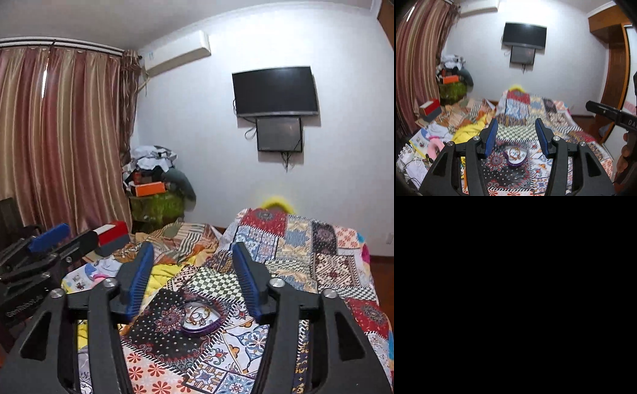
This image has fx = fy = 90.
* **distance from camera to the surface at (585, 96):** 1.69 meters.
* **shallower of the purple heart-shaped tin @ (515, 157) and the bed @ (546, 114):** The purple heart-shaped tin.
* **camera range to the surface at (529, 121):** 0.64 meters.
* **depth at the surface at (554, 80):** 1.61 meters.
* **the surface at (504, 87) observed depth:** 1.70 meters.
